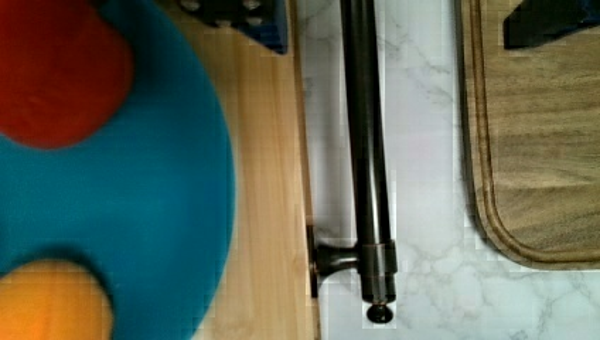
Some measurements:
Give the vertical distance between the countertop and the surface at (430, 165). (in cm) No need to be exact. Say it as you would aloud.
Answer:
zero centimetres
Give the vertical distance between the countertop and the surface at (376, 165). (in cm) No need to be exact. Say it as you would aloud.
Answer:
nine centimetres
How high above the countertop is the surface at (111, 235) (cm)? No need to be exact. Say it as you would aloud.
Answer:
thirteen centimetres
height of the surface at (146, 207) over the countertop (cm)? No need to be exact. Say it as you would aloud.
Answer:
thirteen centimetres
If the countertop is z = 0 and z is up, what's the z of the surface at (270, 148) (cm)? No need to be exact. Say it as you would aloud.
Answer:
thirteen centimetres
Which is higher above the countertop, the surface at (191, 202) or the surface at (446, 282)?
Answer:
the surface at (191, 202)
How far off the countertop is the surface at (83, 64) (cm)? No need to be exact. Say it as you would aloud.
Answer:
nineteen centimetres
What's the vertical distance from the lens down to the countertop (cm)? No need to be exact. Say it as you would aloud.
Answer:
thirty-six centimetres
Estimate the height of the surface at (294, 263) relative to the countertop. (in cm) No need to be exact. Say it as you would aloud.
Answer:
thirteen centimetres
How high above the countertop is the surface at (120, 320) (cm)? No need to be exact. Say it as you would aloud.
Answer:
fourteen centimetres
